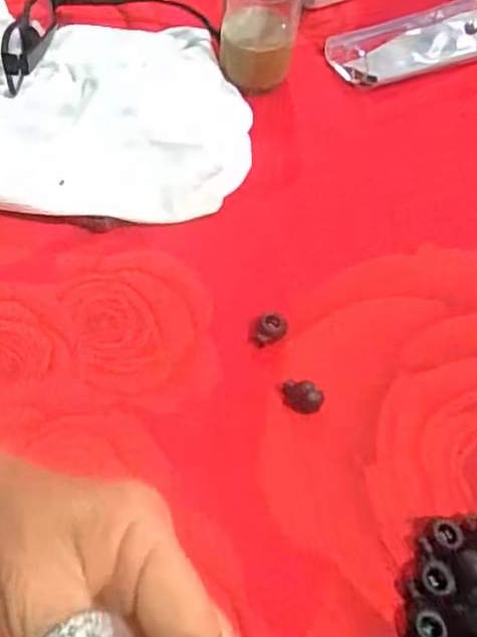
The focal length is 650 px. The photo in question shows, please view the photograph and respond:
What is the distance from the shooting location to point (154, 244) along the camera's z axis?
37.3cm

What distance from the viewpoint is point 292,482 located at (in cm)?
31.7

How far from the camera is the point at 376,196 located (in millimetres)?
404

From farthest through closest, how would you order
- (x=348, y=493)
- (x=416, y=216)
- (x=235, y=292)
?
(x=416, y=216), (x=235, y=292), (x=348, y=493)

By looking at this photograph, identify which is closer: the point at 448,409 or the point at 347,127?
the point at 448,409

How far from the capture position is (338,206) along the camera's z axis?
397 mm

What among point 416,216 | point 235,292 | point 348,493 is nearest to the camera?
point 348,493

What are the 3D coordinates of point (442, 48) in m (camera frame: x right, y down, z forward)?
(0.137, -0.186, 0.449)

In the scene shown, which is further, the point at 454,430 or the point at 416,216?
the point at 416,216

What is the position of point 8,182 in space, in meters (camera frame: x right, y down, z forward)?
(-0.137, -0.081, 0.363)

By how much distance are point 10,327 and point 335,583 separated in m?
0.20

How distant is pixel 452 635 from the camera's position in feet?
0.92

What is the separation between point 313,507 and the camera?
1.023 ft

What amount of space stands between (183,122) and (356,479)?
0.22 meters

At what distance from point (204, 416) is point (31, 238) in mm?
146

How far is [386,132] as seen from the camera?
42.8 cm

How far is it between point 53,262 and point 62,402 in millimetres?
85

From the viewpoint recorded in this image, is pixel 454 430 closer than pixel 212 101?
Yes

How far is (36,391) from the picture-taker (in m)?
0.32

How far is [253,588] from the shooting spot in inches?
11.54

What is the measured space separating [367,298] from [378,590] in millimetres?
141

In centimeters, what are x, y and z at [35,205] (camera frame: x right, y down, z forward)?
(-11.9, -6.7, 36.1)
